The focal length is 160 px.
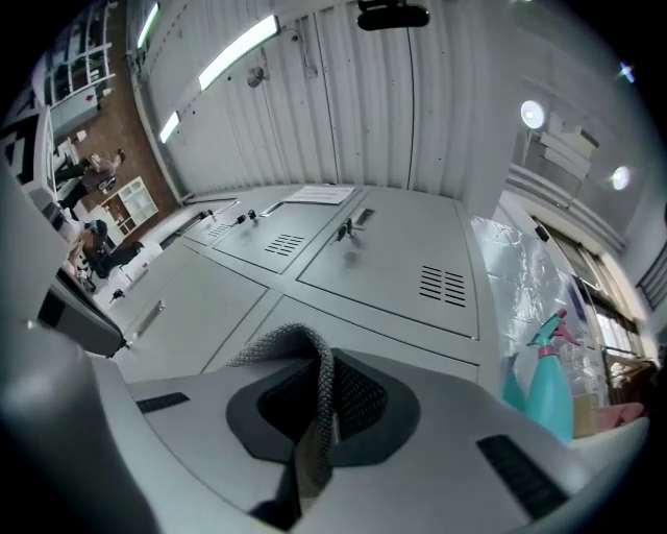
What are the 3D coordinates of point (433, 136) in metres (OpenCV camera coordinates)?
(0.825, -1.108, 0.934)

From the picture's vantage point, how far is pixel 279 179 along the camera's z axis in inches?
75.11

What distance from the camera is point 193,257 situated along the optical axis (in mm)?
342

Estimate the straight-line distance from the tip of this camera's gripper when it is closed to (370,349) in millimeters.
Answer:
79

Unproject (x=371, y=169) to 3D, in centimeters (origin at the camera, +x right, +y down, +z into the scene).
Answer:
(38.1, -99.6, 137.8)

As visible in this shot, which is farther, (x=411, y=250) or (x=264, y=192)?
(x=264, y=192)

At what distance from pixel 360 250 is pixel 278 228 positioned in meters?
0.211

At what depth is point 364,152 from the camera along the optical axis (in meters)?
1.284

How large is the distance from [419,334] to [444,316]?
4.5cm

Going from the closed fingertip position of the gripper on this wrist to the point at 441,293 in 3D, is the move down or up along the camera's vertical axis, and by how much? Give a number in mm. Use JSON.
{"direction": "up", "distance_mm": 21}

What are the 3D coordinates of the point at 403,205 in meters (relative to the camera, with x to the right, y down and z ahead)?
(0.188, -0.171, 0.381)

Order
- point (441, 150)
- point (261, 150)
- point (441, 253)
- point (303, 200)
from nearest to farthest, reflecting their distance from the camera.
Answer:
1. point (441, 253)
2. point (303, 200)
3. point (441, 150)
4. point (261, 150)

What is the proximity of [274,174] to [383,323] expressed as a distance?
7.668 ft

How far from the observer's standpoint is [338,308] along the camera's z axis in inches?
7.92

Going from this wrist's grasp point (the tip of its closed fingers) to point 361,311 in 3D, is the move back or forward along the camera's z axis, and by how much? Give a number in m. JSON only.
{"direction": "forward", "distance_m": 0.088}

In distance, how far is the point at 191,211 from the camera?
2.812 metres

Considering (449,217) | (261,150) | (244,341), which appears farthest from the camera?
(261,150)

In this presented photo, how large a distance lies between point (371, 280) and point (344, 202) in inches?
11.22

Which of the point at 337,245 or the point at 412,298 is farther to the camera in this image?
the point at 337,245

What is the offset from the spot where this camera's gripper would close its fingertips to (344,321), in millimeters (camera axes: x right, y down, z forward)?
(21, 10, 81)

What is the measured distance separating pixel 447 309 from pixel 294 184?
2.160m

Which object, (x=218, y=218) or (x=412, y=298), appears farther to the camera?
(x=218, y=218)

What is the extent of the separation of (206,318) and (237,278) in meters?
0.086

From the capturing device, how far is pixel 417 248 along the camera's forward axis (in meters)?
0.263

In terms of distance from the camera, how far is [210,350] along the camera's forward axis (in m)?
0.170

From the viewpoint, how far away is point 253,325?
0.637 feet

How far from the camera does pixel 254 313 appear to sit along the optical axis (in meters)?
0.208
